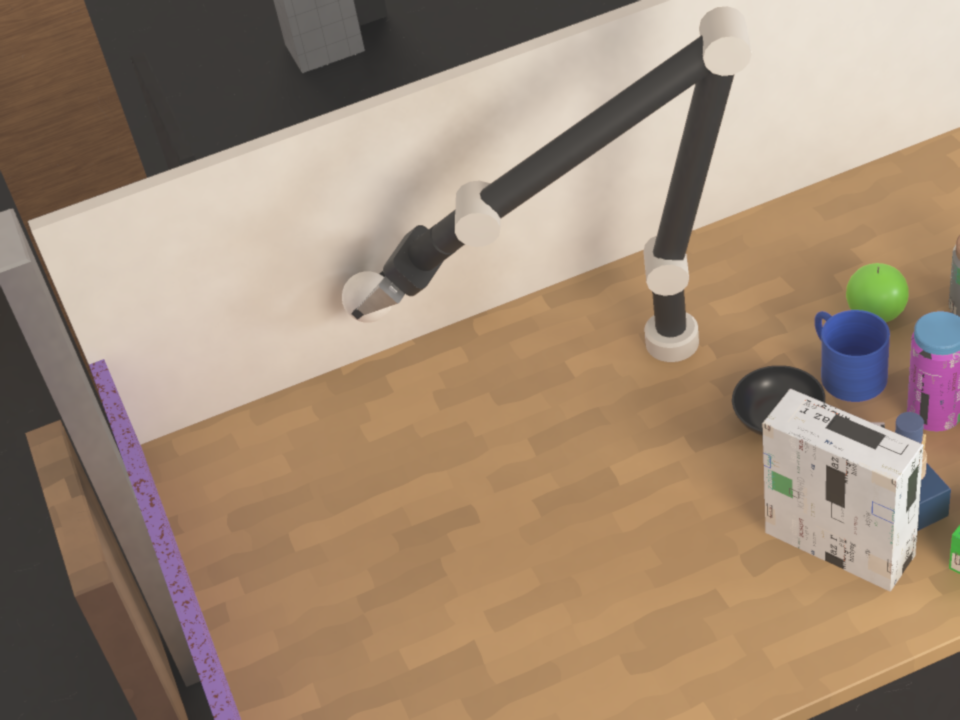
Operator: Can I get the width of the box @ (841, 488) in m? Number only.
Robot: 0.19
Operator: For my lab report, what is the width of the mug @ (853, 354) in m? Number only.
Robot: 0.08
Operator: Can you estimate how far the jar @ (935, 371) is from the cylinder @ (910, 426) in m? Number only.
Robot: 0.12
Operator: Where along the depth axis is the mug @ (853, 354), counting from the camera in m? Number only.
Robot: 2.26
